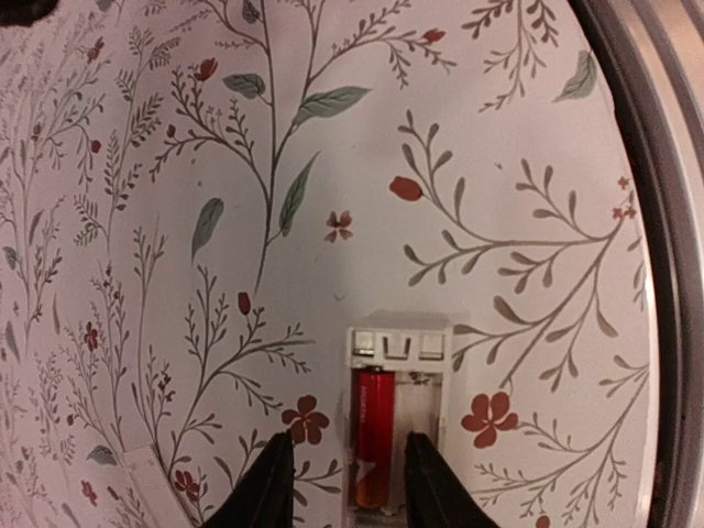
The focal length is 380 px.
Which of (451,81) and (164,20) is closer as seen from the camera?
(451,81)

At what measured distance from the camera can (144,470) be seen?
0.144 m

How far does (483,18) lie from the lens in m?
0.115

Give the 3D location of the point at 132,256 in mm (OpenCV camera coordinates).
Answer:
(-98, -1, 152)

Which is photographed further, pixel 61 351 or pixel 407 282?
pixel 61 351

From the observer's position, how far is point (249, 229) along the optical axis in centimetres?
13.5

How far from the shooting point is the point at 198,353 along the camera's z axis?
0.138 m

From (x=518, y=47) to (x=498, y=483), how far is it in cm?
15.2

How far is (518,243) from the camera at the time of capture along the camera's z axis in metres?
0.109

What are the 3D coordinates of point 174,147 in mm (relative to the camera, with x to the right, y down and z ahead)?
(-77, -49, 149)

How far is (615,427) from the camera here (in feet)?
0.309

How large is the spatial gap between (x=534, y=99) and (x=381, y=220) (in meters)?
0.068

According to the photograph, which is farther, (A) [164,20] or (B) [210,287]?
(A) [164,20]

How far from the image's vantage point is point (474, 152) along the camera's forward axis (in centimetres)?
11.4

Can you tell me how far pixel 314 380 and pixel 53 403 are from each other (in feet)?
0.597

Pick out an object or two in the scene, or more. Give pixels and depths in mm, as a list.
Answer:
- remote control (398,350): 117 mm

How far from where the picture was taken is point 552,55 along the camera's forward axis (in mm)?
107

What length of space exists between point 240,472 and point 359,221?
0.358 feet
